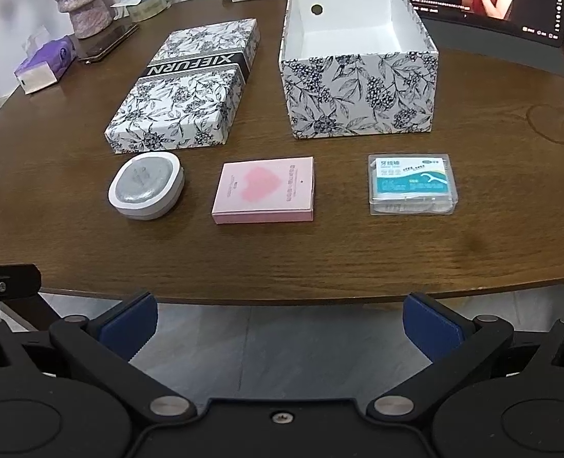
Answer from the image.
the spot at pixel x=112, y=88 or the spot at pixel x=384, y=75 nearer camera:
The spot at pixel x=384, y=75.
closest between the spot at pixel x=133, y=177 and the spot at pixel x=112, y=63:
The spot at pixel x=133, y=177.
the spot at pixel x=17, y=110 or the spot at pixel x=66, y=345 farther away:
The spot at pixel x=17, y=110.
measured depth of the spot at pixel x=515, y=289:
286 mm.
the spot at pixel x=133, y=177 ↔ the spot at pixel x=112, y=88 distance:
314 mm.
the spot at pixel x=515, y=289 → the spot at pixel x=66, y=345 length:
330 mm.
